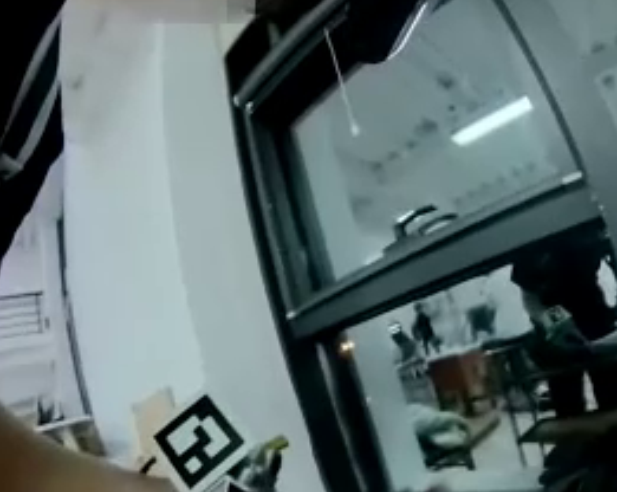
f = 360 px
Looking at pixel x=135, y=408 and pixel x=353, y=294, what sits nearer the lens is pixel x=353, y=294.
From the viewpoint of this photo, pixel x=577, y=126 is 48.9 centimeters away.
Pixel x=218, y=445 appears at a camera distance of 22.1 centimeters.
In camera coordinates, pixel x=488, y=176 has a depth of 79.1 centimeters.
The estimated depth of pixel x=325, y=157 from the camera is 124.4 centimeters.
Pixel x=263, y=162 lies at roughly 125.0 centimeters from the camera.
The Euclidean distance from pixel x=263, y=162 to pixel x=488, y=176 measures 72.6 centimeters.
